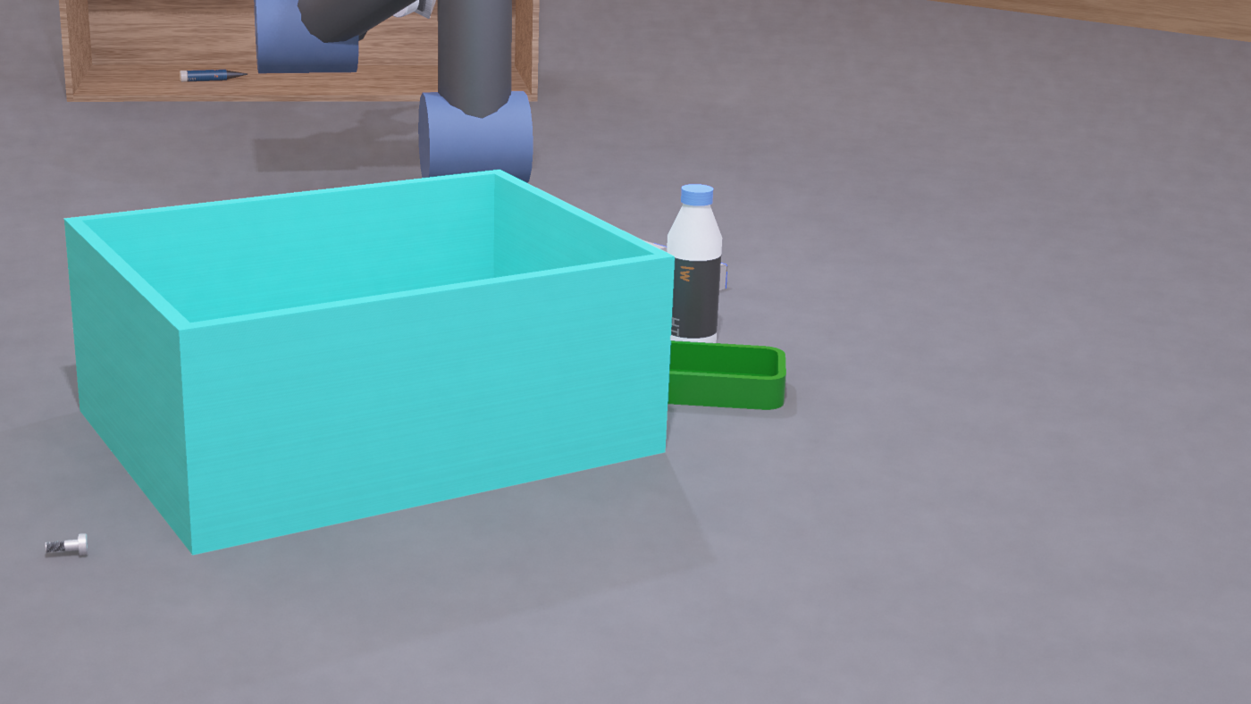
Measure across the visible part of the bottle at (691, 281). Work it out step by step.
Real span ≈ 15.0 cm
Edge pixels: (689, 340), (697, 184)
Span in pixels = √((697 − 689)² + (340 − 184)²) = 156 px
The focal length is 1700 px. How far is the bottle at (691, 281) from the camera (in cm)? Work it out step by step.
Depth = focal length × real span / span in pixels = 1700 × 15.0 / 156 = 163.5 cm
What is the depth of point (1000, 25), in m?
3.543
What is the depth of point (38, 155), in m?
2.252
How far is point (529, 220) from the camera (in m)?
1.526
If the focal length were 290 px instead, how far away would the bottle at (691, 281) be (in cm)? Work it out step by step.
Depth = focal length × real span / span in pixels = 290 × 15.0 / 156 = 27.9 cm
